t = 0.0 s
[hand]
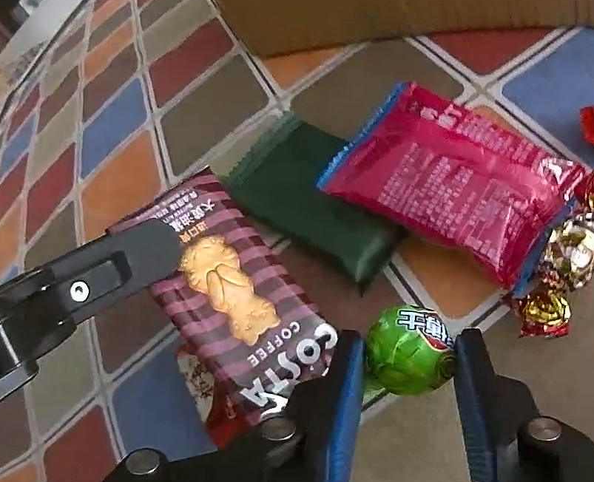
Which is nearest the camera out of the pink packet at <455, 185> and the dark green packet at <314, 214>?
the pink packet
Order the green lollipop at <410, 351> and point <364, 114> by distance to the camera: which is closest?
the green lollipop at <410, 351>
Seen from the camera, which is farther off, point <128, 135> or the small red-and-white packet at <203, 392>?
point <128, 135>
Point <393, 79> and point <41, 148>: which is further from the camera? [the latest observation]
point <41, 148>
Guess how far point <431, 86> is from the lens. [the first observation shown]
0.189 m
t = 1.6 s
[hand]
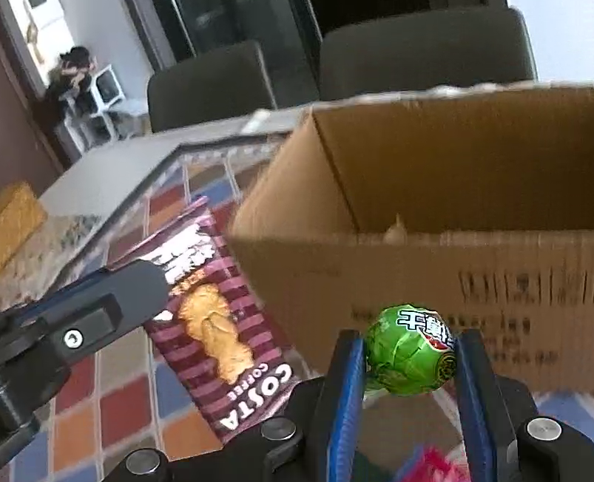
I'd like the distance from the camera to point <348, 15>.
3.261 m
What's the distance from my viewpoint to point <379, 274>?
0.226 m
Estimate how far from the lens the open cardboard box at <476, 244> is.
0.184 m
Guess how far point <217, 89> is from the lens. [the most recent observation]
0.993 m
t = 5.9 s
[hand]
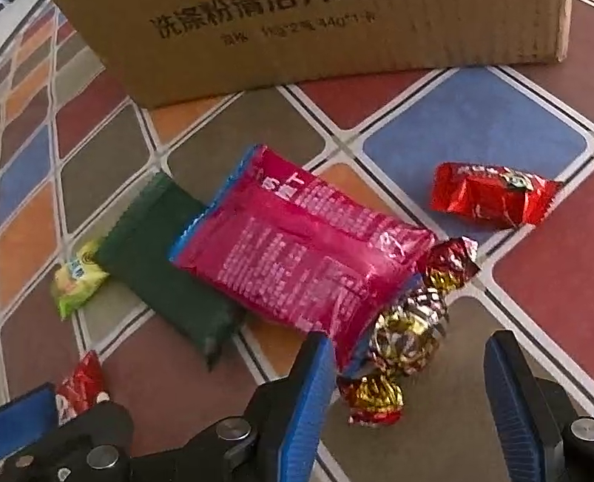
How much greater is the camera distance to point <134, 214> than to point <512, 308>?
0.070 m
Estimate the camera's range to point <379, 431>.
0.129 m
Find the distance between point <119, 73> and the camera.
0.227 m
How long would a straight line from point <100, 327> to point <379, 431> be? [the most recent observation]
0.134 m
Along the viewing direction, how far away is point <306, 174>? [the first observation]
0.183 m
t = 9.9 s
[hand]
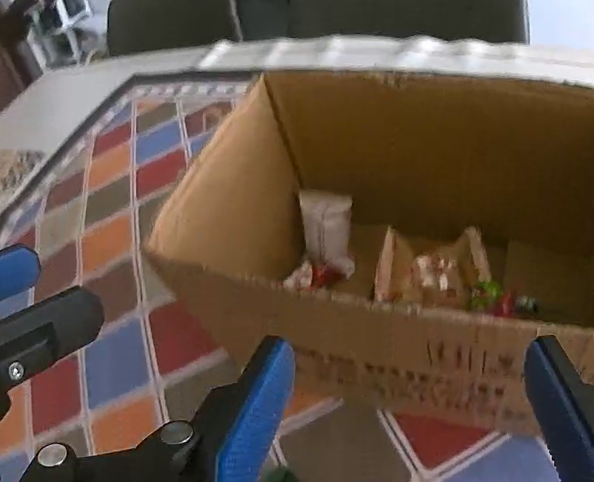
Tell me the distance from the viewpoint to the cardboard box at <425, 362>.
0.175 m
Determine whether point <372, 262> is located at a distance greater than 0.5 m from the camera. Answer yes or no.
no
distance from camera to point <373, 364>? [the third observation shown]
0.127 m
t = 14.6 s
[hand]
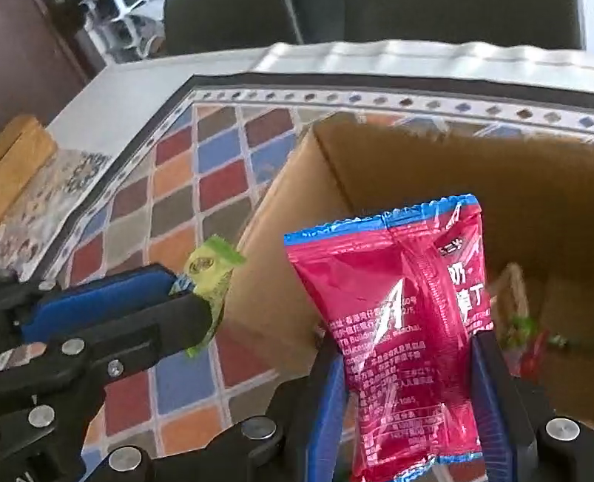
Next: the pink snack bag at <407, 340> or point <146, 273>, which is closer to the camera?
the pink snack bag at <407, 340>
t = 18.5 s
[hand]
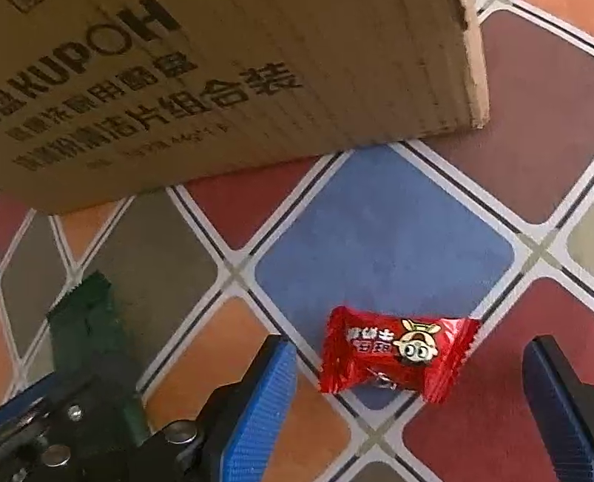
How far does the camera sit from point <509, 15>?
0.148 m
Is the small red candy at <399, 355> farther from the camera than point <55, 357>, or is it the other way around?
point <55, 357>
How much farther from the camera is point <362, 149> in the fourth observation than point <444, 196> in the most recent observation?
0.154 m
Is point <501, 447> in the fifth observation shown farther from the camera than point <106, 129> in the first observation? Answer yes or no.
no
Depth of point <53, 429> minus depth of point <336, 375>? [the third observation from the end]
0.102 m
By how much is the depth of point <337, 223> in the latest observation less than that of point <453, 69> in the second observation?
0.500 m
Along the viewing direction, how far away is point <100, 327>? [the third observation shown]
0.195 m
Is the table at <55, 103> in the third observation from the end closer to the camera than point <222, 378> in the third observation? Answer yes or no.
no
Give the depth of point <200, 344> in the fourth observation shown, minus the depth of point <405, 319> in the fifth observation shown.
0.239 m
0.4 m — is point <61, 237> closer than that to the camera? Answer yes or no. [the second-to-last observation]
no
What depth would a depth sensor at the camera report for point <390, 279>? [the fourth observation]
0.299 m
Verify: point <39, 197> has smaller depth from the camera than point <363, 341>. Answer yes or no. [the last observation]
no
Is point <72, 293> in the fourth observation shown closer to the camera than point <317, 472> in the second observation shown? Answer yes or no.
no
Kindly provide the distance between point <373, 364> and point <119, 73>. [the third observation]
0.201 m
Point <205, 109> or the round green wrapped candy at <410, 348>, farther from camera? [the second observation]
point <205, 109>
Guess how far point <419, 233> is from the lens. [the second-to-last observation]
0.116 m
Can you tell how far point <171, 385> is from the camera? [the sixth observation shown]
0.169 m
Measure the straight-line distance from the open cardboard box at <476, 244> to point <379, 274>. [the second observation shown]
0.057 m
